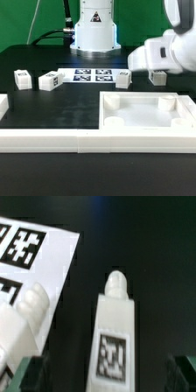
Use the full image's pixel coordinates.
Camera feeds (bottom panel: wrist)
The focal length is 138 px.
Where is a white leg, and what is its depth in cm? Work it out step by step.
Position in the image: (114, 318)
Opposite edges: (94, 331), (134, 331)
Size in pixels = 134 - 94 = 40 px
Real size ≈ 3.1 cm
Depth = focal length × real size / size in pixels = 138 × 3.1 / 40 = 10.7 cm
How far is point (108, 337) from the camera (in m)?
0.10
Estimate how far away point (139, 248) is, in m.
0.19
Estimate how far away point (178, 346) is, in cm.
13.4
